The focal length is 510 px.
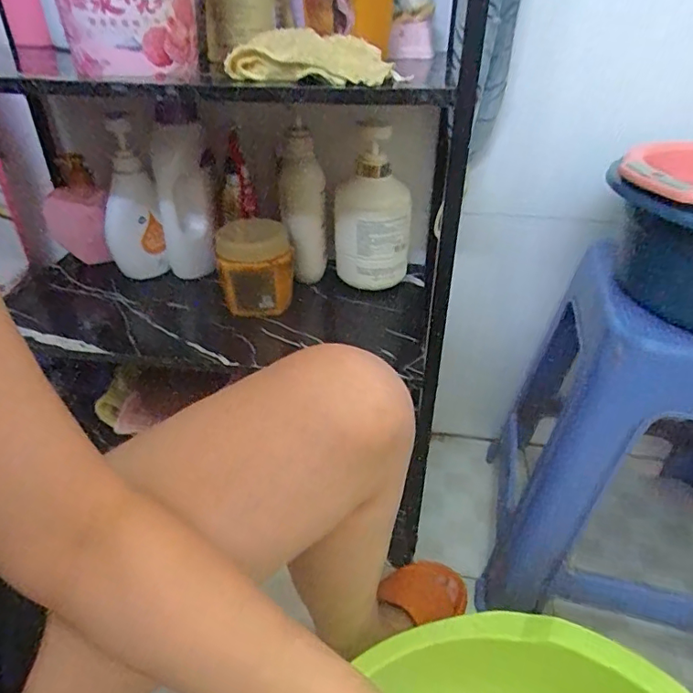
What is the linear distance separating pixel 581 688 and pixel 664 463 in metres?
0.569

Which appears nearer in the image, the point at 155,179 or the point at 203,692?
the point at 203,692

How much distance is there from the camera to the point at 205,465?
34.5 cm

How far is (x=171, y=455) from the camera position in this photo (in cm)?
35.5

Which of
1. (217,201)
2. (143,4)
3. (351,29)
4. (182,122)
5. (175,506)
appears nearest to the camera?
(175,506)

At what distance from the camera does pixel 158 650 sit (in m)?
0.281

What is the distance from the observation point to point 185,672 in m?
0.276

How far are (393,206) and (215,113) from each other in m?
0.248

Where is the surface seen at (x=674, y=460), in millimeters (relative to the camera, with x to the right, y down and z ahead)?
(581, 202, 904)

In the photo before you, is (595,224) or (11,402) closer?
(11,402)

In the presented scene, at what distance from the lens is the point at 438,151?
23.50 inches

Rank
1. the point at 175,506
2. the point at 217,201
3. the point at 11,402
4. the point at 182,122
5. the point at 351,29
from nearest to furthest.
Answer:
the point at 11,402
the point at 175,506
the point at 351,29
the point at 182,122
the point at 217,201

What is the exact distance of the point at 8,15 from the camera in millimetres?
628

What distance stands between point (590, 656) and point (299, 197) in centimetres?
61.2

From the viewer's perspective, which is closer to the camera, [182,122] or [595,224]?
[182,122]

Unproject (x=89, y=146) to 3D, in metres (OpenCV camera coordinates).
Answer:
(-0.347, -0.269, 0.687)

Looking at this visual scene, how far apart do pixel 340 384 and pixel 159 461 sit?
0.137 m

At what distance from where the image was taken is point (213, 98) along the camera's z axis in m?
0.615

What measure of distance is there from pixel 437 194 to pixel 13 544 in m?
0.595

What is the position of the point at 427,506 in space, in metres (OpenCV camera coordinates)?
(0.135, 0.267, 0.849)

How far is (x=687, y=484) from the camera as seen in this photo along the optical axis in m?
0.880

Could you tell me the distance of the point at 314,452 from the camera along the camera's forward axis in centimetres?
33.2

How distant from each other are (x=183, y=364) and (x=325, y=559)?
30.2cm
